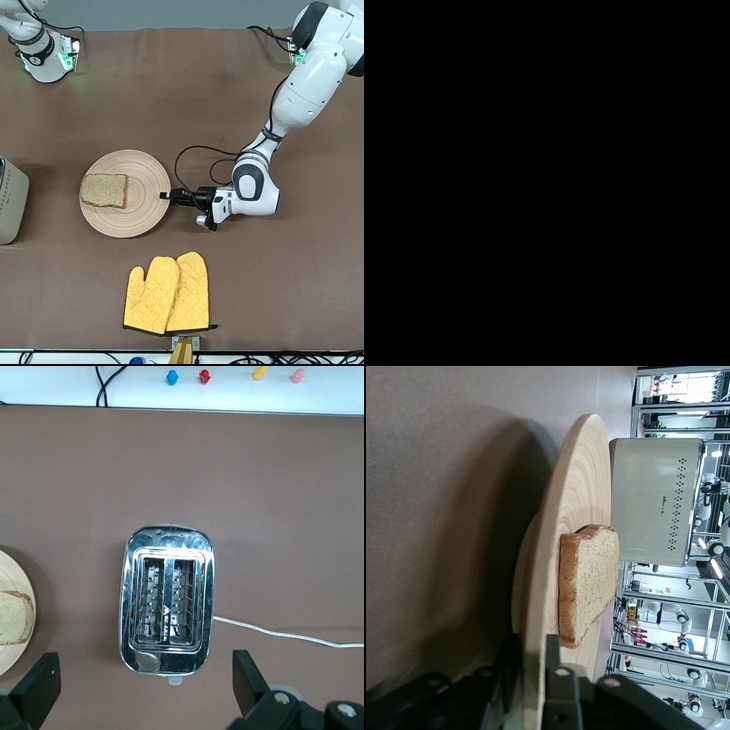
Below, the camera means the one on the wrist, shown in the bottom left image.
Q: The toaster near x=167, y=602 width? A rough figure will do.
A: ~157 mm
Q: Let me know the length of the toaster near x=167, y=602. A rough figure will do.
A: ~250 mm
